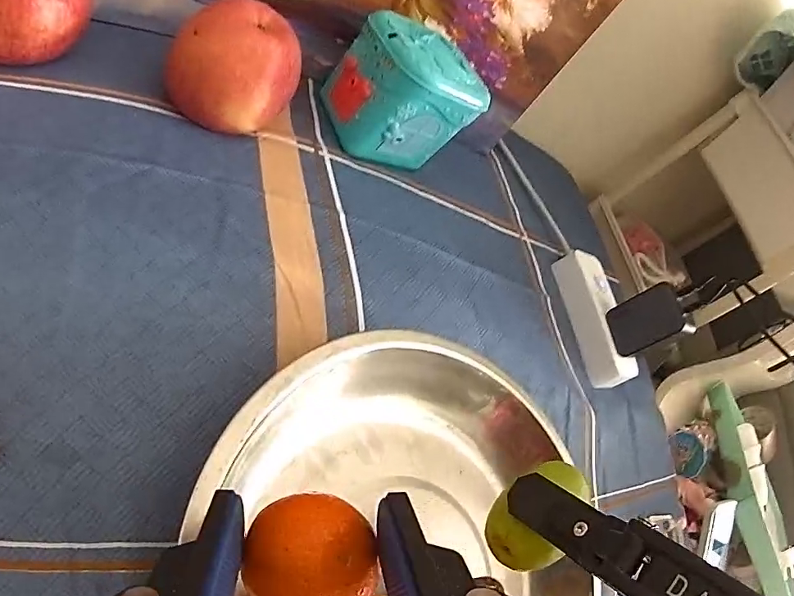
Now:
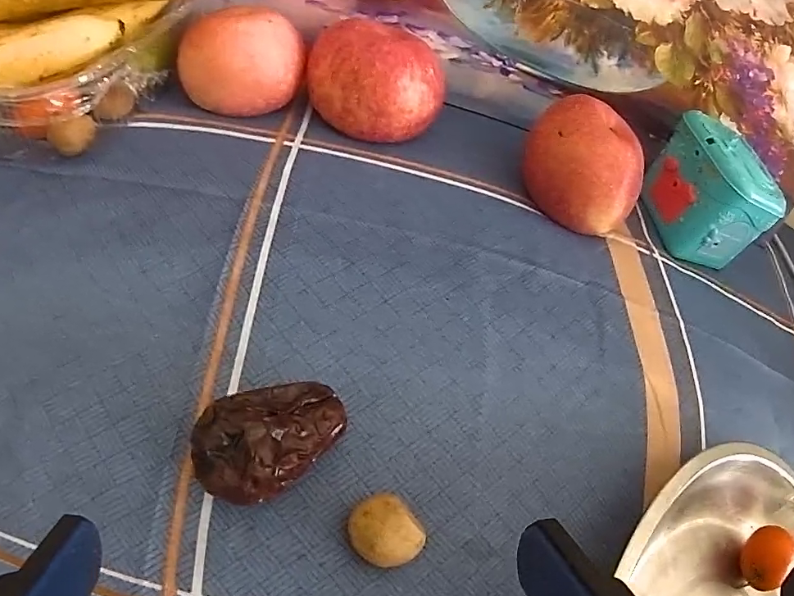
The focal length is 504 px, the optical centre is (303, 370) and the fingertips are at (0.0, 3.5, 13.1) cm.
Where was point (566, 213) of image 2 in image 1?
[201, 112]
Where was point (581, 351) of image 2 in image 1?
[189, 244]
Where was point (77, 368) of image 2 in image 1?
out of view
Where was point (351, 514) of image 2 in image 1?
out of view
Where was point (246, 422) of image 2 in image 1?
out of view
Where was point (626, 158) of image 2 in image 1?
[268, 51]
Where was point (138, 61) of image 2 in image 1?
out of view
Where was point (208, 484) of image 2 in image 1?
out of view
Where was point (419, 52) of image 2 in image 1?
out of view
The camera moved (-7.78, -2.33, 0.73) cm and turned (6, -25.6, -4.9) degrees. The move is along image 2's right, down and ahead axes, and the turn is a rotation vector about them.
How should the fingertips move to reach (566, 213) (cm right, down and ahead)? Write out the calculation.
Same point in image 1: (201, 112)
Lens distortion: too large to triangulate
Estimated depth ≈ 24.2 cm
Right of the camera ≈ 14.6 cm
Down from the camera ≈ -8.7 cm
Offset = (right, down, depth) - fingertips = (14.6, -8.7, 24.2) - (0.0, 3.5, 13.1) = (14.6, -12.2, 11.1) cm
Between the fingers? no
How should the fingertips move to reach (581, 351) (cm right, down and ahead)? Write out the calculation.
Same point in image 1: (189, 244)
Lens distortion: too large to triangulate
Estimated depth ≈ 21.4 cm
Right of the camera ≈ 13.2 cm
Down from the camera ≈ -0.9 cm
Offset = (right, down, depth) - fingertips = (13.2, -0.9, 21.4) - (0.0, 3.5, 13.1) = (13.2, -4.4, 8.3) cm
Between the fingers? no
